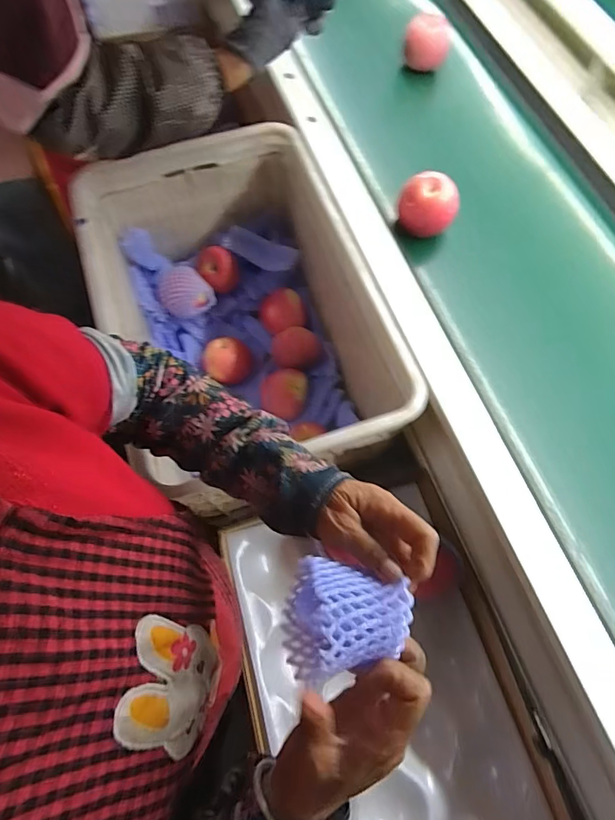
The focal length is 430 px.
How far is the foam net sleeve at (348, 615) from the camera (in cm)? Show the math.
Edge pixels: (320, 556), (320, 690)
True size ≈ 8.4 cm
Apparent size = 690 − 556 = 134 px
Distance from the camera = focal length × true size ÷ apparent size = 430 × 8.4 ÷ 134 = 27.0 cm
